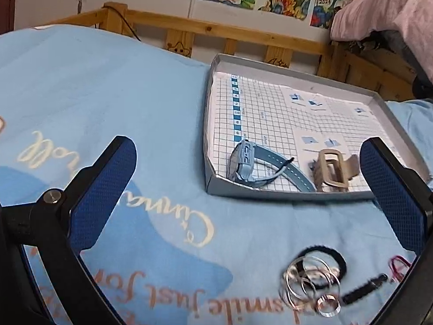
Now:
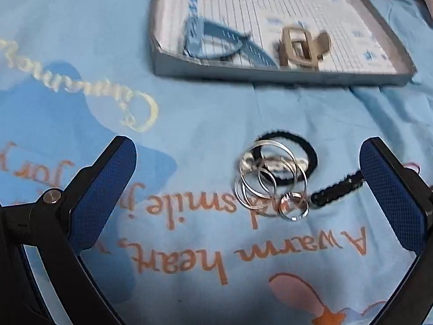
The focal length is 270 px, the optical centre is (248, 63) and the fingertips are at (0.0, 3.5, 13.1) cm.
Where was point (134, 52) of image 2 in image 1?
[187, 170]
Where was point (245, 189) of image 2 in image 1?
[289, 294]
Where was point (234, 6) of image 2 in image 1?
[274, 124]
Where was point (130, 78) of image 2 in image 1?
[186, 197]
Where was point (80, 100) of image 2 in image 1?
[143, 216]
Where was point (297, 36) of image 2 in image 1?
[330, 157]
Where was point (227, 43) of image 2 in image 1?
[272, 166]
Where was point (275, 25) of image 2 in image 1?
[310, 144]
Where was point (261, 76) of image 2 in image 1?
[299, 197]
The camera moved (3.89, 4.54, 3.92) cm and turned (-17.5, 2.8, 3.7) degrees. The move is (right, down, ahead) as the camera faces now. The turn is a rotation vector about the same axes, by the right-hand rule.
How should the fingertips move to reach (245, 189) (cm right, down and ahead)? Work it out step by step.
Match in image 1: (289, 294)
Lens distortion: too large to triangulate
Depth ≈ 17.5 cm
Right of the camera ≈ -0.2 cm
Down from the camera ≈ 8.9 cm
Offset = (right, down, depth) - fingertips = (-0.2, 8.9, 17.5) - (0.0, 3.5, 13.1) = (-0.2, 5.4, 4.4) cm
Is that point where the fingertips would close? no
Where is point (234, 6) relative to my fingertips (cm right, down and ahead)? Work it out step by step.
Match in image 1: (274, 124)
Lens distortion: too large to triangulate
Depth ≈ 35.6 cm
Right of the camera = (x - centre x) × depth / focal length = (234 - 248) × 35.6 / 270 = -1.8 cm
Down from the camera = (y - centre y) × depth / focal length = (6 - 63) × 35.6 / 270 = -7.5 cm
Offset = (right, down, depth) - fingertips = (-1.8, -7.5, 35.6) - (0.0, 3.5, 13.1) = (-1.8, -11.0, 22.5) cm
Is that point where the fingertips would close? no
